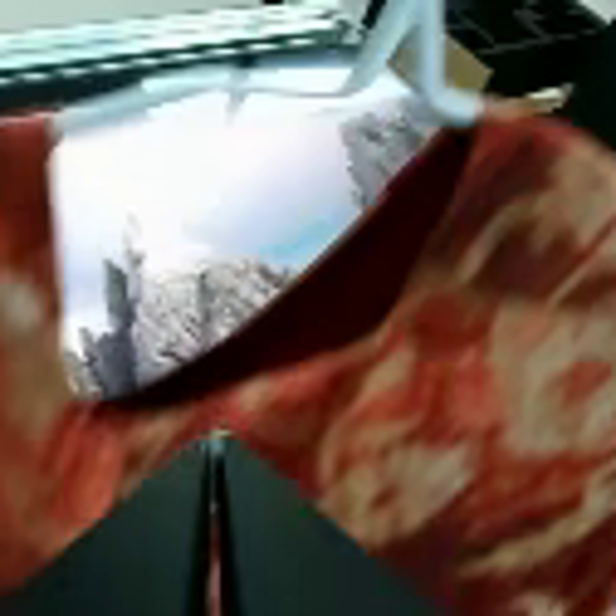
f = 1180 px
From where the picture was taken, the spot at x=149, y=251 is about 42 inches away.
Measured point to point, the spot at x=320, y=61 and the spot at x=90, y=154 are 13 inches apart.
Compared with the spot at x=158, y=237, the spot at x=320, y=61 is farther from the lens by 10 inches.
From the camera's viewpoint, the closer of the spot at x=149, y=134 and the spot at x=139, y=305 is the spot at x=139, y=305.
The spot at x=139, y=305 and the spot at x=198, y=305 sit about 2 inches from each other.
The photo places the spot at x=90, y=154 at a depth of 45 inches.
